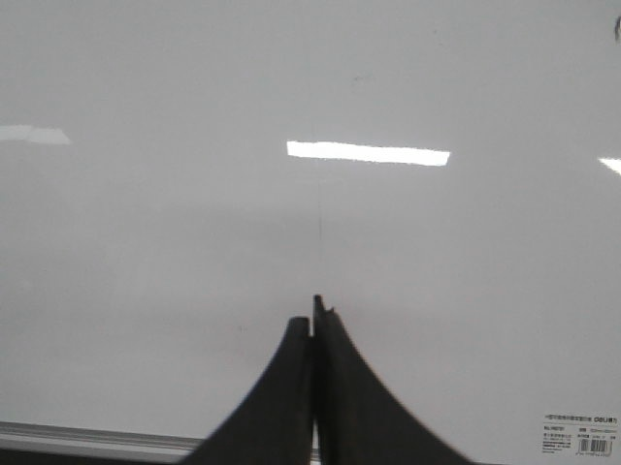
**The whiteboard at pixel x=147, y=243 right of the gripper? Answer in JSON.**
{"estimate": false}

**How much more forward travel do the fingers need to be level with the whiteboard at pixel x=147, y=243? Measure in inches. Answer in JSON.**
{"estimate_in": 7.4}

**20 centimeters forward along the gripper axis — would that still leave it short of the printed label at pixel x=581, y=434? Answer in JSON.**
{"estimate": false}

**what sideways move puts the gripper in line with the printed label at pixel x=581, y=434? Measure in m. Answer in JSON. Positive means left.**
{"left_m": -0.175}

